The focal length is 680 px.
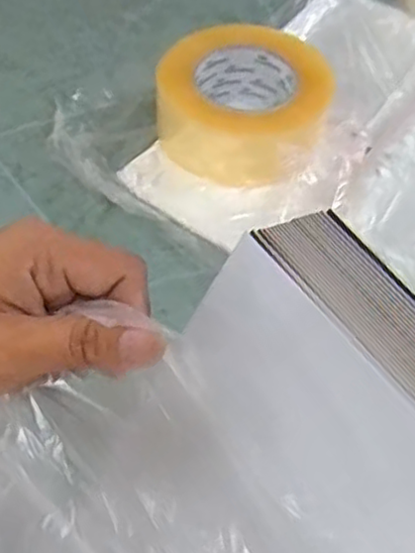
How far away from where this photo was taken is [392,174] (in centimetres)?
46.2

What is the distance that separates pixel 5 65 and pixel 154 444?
0.487m

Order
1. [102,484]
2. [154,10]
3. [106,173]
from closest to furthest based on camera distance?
1. [102,484]
2. [106,173]
3. [154,10]

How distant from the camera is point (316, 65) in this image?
533 mm

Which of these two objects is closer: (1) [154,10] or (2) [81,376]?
(2) [81,376]

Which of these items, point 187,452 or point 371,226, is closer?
point 187,452

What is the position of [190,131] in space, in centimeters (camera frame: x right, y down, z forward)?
(-1.3, -11.2, 54.3)

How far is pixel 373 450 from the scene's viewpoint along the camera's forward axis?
0.806 ft

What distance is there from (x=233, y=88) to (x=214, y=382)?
1.298 feet

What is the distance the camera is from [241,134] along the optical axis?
20.65 inches

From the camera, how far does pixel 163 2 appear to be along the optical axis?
26.73 inches

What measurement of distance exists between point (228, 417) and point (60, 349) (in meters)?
0.065

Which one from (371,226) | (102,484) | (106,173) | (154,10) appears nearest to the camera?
(102,484)

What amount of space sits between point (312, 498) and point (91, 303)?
10.6cm

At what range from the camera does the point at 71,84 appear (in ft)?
1.997

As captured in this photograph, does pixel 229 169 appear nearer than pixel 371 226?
No

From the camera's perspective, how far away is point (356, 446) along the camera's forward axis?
0.247m

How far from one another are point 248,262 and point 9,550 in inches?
5.21

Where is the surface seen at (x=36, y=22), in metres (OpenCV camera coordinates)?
(-0.166, -0.244, 0.679)

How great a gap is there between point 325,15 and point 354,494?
1.751 ft

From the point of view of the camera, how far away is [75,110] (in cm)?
56.5

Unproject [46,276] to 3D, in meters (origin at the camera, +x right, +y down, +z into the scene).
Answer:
(-0.056, 0.001, 0.238)

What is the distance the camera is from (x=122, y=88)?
0.607 metres
